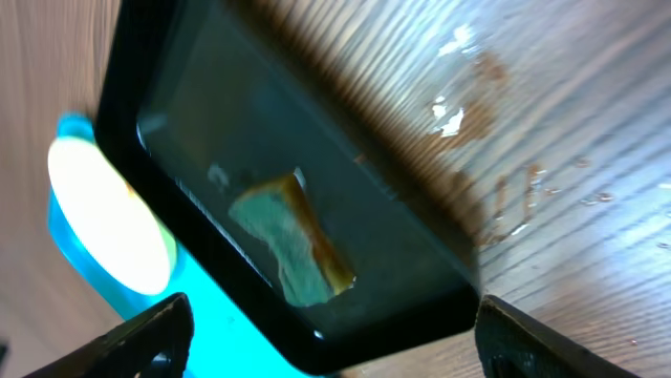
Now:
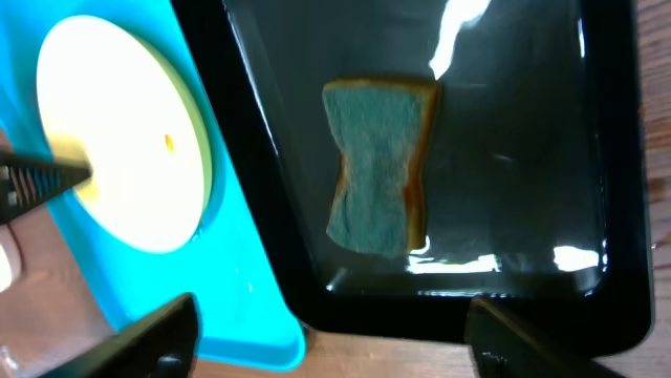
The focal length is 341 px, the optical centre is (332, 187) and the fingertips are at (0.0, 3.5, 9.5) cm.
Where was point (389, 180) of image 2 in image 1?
[296, 248]
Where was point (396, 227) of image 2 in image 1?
[316, 278]
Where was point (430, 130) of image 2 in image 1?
[304, 204]
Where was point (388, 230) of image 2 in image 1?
[313, 283]
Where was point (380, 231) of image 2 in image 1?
[309, 285]
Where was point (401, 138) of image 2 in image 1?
[286, 218]
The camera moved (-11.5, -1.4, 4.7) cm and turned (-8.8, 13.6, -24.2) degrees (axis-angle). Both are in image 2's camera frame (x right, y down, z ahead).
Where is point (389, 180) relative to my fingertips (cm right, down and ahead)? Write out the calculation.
Same point in image 1: (296, 248)
Lens distortion: small
With the camera's turn undone = (296, 248) rotated by (8.8, -13.6, 24.2) degrees = (201, 160)
Shift in x = 201 - 389 = -188 px
Pixels from centre = 201 - 332 = -131 px
Depth = (focal length * move right - pixels from centre * move ahead) / shift = (341 * (-11.5) - (-131) * 4.7) / (-188) = (-3921.5 - (-615.7)) / (-188) = -3305.8 / (-188) = 17.6 cm
Right of the camera = (x - centre x) * depth / focal length = (389 - 332) * 17.6 / 341 = 2.9 cm
Down from the camera = (y - centre y) * depth / focal length = (180 - 187) * 17.6 / 341 = -0.4 cm
Offset = (right, down, depth) - fingertips = (2.9, -0.4, 17.6) - (0.0, 3.5, 9.5) = (2.9, -3.9, 8.1) cm
Would closing now pinch that exact spot? no
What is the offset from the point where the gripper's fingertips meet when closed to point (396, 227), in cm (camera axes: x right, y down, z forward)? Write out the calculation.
Same point in image 1: (316, 278)
Lens distortion: small
With the camera's turn undone = (316, 278) rotated by (8.8, -13.6, 24.2) degrees = (210, 196)
Shift in x = 210 - 396 = -186 px
Pixels from centre = 210 - 332 = -122 px
Depth = (focal length * move right - pixels from centre * move ahead) / shift = (341 * (-11.5) - (-122) * 4.7) / (-186) = (-3921.5 - (-573.4)) / (-186) = -3348.1 / (-186) = 18.0 cm
Right of the camera = (x - centre x) * depth / focal length = (396 - 332) * 18.0 / 341 = 3.4 cm
Down from the camera = (y - centre y) * depth / focal length = (227 - 187) * 18.0 / 341 = 2.1 cm
Offset = (right, down, depth) - fingertips = (3.4, 2.1, 18.0) - (0.0, 3.5, 9.5) = (3.4, -1.4, 8.5) cm
Would closing now pinch that exact spot? no
